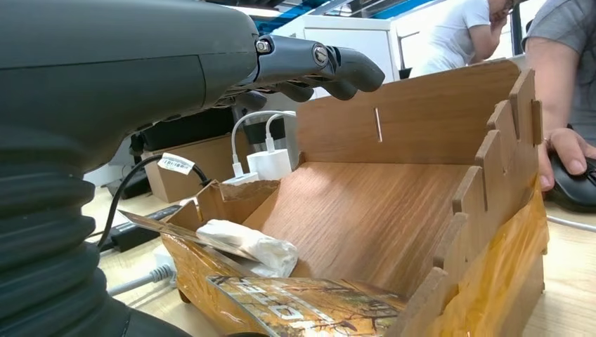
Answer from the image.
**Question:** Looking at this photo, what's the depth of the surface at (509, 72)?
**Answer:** 16.3 cm

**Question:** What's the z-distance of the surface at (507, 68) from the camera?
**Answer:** 16.3 cm

